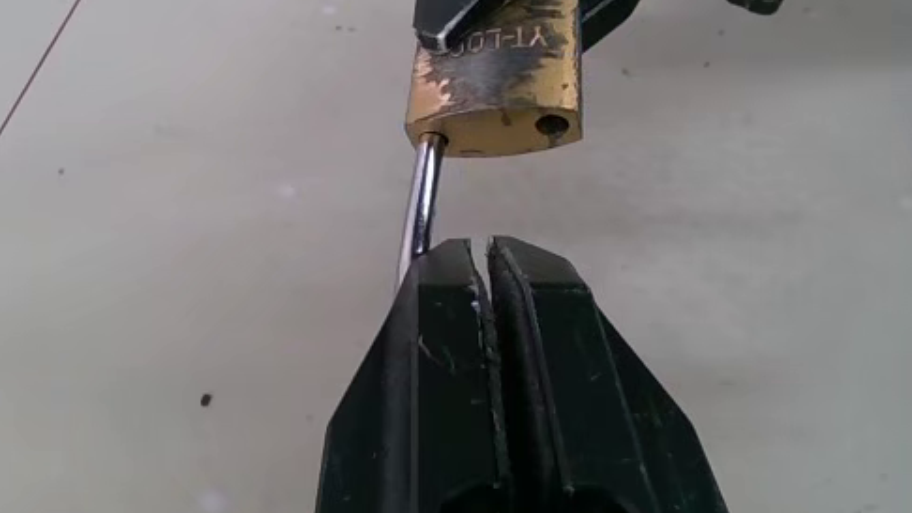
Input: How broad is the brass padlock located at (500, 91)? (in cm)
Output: About 2.4 cm.
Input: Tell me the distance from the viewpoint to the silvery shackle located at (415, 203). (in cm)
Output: About 10.8 cm.
